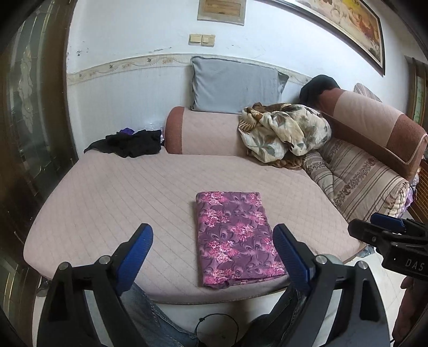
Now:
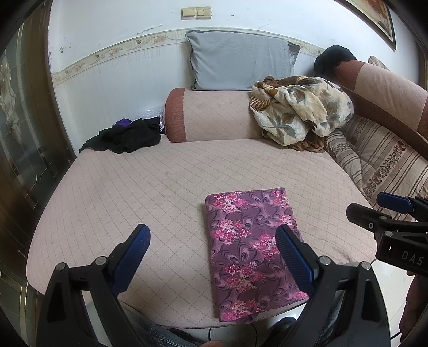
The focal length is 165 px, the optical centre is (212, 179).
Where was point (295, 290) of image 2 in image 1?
[265, 268]
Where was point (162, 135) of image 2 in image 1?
[161, 146]
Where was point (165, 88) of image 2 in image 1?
[168, 105]
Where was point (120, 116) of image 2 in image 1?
[124, 125]
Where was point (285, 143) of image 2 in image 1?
[265, 160]
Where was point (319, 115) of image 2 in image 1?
[296, 137]
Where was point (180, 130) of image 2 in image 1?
[177, 143]
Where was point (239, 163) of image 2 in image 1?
[225, 173]
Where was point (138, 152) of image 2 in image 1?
[140, 158]
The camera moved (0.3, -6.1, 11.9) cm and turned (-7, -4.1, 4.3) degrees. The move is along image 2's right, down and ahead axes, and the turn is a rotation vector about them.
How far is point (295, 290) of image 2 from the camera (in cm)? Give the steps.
In image 1: (265, 268)
Lens distortion: too large to triangulate
Depth by eye ≈ 24.5 cm
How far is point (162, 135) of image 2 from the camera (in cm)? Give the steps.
In image 1: (161, 146)
Lens distortion: small
Without the rotation = (161, 146) rotated by (7, 4.1, -4.3) degrees = (169, 129)
Parallax in x = 169 - 162 = 7 px, too small to triangulate
Depth by eye ≈ 78.7 cm
